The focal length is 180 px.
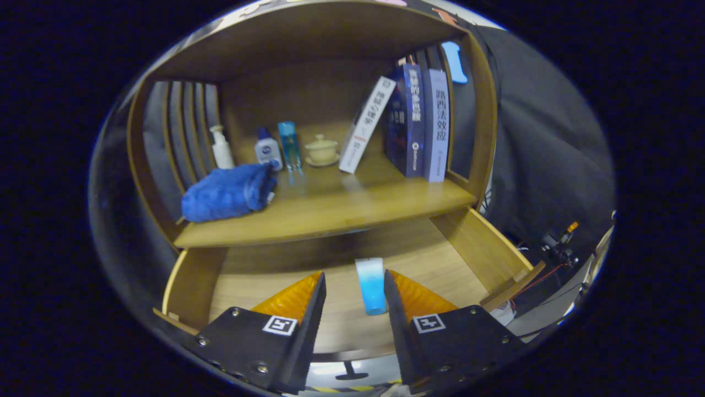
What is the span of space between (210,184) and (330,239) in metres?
0.272

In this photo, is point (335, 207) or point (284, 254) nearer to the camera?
point (335, 207)

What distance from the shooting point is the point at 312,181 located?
1.180 feet

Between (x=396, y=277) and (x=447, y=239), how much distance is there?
0.255 meters

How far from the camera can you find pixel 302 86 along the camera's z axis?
0.373 m

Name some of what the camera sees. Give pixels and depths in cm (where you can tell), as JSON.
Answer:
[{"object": "folded blue towel", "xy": [228, 192], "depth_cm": 23.4}, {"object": "small blue-and-white bottle", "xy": [369, 286]}, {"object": "saucer", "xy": [314, 164], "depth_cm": 42.2}, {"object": "clear blue bottle", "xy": [289, 145]}, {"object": "blue cap", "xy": [263, 133], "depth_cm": 37.6}, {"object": "white pump bottle", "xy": [222, 148], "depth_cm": 33.4}]

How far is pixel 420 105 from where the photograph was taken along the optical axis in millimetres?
263

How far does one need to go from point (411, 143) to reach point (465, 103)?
0.588 metres

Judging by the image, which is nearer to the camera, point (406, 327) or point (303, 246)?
point (406, 327)

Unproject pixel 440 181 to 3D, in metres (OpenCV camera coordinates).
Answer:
(0.162, -0.054, 0.323)

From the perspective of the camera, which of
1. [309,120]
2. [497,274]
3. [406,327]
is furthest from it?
[309,120]

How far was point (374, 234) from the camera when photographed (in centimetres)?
36.7

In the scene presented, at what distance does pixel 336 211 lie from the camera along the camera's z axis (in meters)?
0.257

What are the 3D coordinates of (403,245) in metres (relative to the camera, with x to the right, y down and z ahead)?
(0.091, 0.088, 0.335)

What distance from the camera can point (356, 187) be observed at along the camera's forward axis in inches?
12.58

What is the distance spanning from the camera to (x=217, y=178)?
272 mm

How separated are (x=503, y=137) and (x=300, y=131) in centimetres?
101.7

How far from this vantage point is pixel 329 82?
1.248 ft
